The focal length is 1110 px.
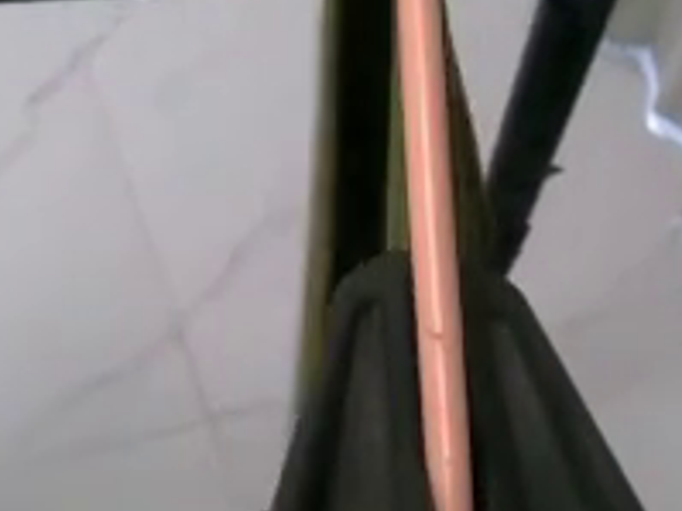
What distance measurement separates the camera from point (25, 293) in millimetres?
1403

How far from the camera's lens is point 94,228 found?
4.856 feet

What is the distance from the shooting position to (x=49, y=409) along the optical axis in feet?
4.310

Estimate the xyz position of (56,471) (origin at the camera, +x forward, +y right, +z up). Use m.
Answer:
(1.267, -0.329, -0.250)

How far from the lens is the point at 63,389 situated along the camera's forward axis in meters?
1.332

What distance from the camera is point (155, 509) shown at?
4.139ft

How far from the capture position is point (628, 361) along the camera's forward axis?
143.1 centimetres

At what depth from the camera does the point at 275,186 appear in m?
1.560

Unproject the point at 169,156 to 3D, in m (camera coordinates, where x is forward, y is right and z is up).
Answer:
(1.572, -0.241, 0.139)

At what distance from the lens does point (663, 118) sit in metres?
1.686

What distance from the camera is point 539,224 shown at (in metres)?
1.546

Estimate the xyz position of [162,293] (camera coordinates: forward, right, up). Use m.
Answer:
(1.438, -0.231, -0.050)
